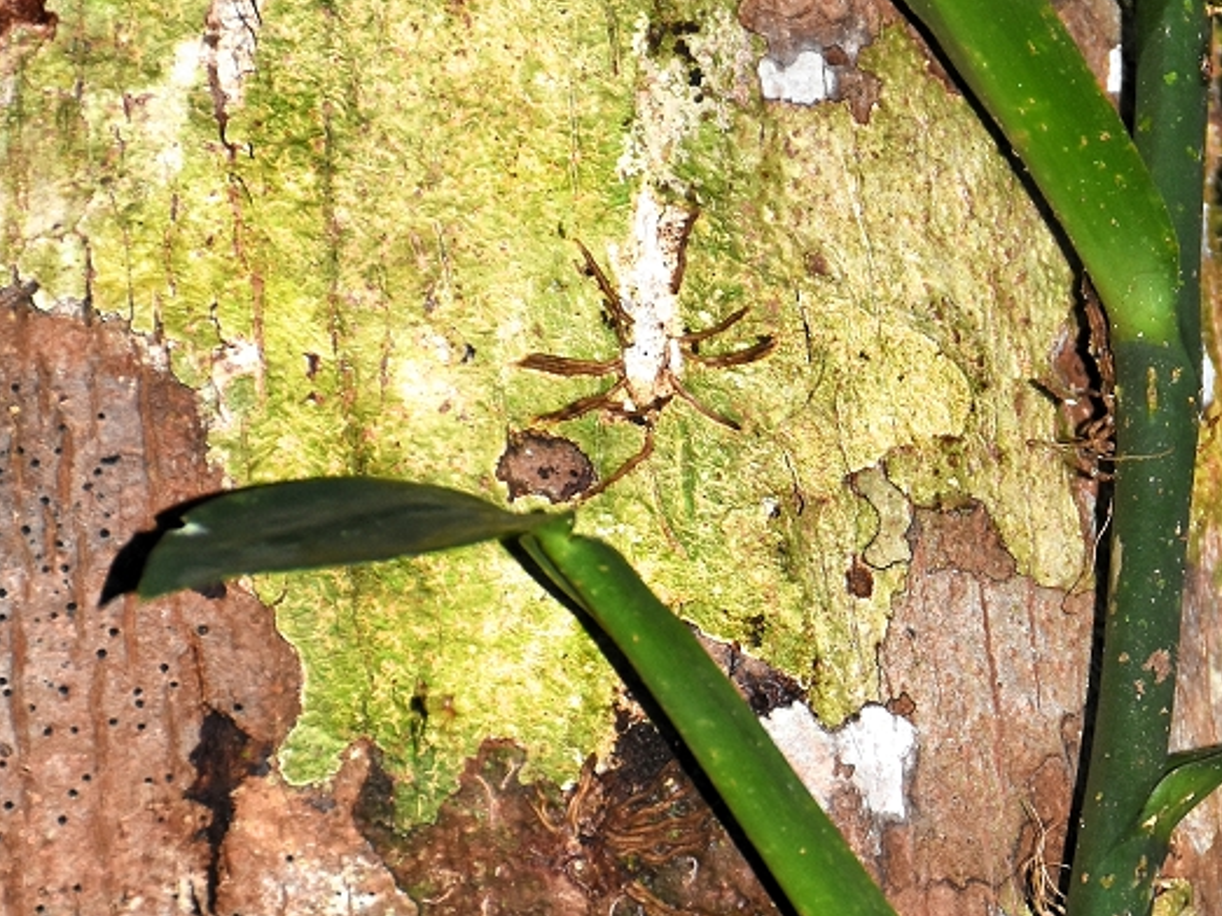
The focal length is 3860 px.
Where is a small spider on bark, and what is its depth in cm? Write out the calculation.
Pixel: (648, 347)
Edges: (589, 498), (695, 211)
Apparent span = sqrt((695 - 589)^2 + (498 - 211)^2) = 306 px
True span ≈ 2.9 cm
Depth = focal length * true span / apparent span = 3860 * 2.9 / 306 = 36.6 cm
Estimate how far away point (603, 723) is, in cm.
35.1
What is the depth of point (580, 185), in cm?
36.0
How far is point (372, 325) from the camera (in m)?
0.350
